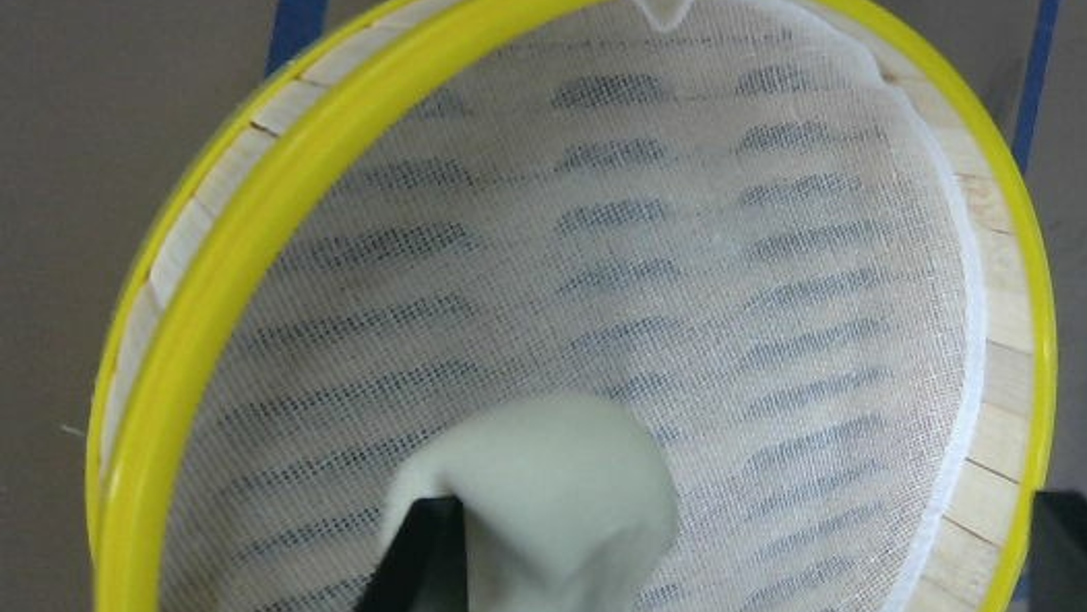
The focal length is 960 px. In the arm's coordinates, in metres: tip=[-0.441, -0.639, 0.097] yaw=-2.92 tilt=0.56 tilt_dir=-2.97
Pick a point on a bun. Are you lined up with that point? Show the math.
Bun: pixel (546, 513)
Going straight down, the gripper lands at: (631, 442)
Error right in the image ≈ -0.025 m
Error up in the image ≈ -0.003 m
Image right, in the arm's axes = (cos(yaw), sin(yaw)) = (cos(-2.92), sin(-2.92)) = (-0.976, -0.220)
Image up, in the arm's axes = (-sin(yaw), cos(yaw)) = (0.220, -0.976)
Move = error right × image right + error up × image up = -0.025 × (-0.976, -0.220) + (-0.003) × (0.220, -0.976) = (0.024, 0.008) m
Target = tip + move = (-0.441, -0.639) + (0.024, 0.008) = (-0.417, -0.631) m
Length of the move = √(0.024² + 0.008²) = 0.025 m
Lined up (within 0.02 m)? 0.025 ≥ 0.02, so no
